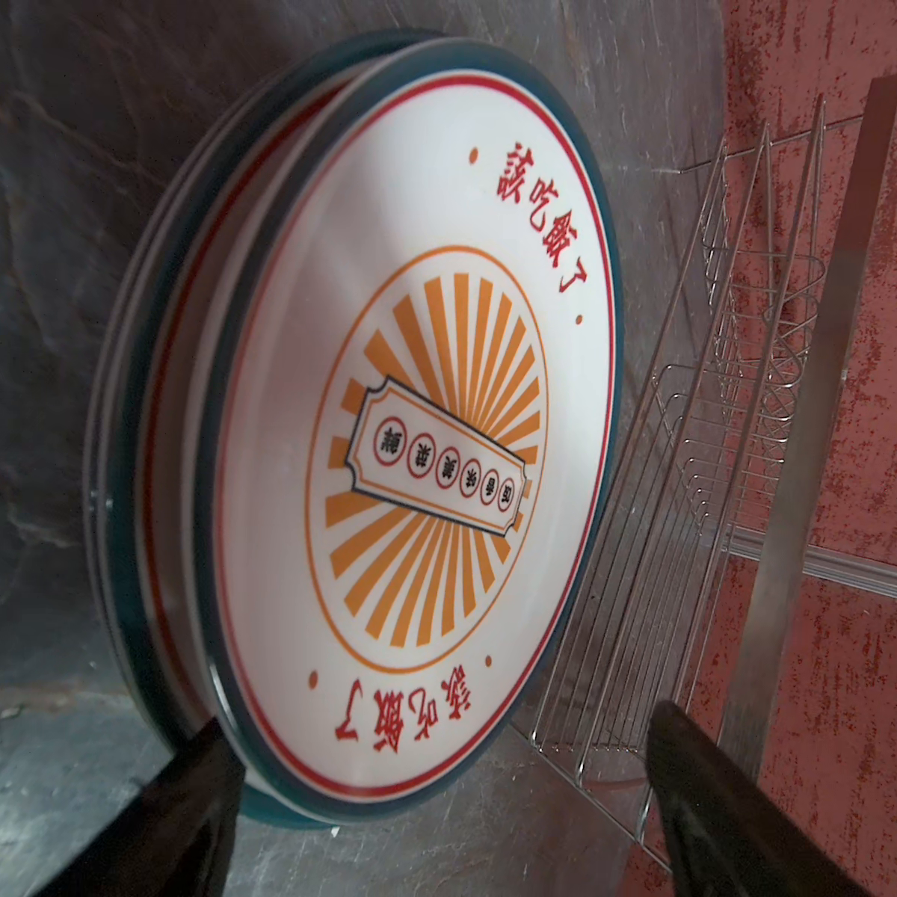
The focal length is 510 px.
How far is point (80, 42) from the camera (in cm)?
8.9
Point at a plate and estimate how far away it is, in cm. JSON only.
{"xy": [404, 412], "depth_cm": 12.7}
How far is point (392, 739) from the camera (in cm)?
13.2
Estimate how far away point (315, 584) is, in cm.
10.9
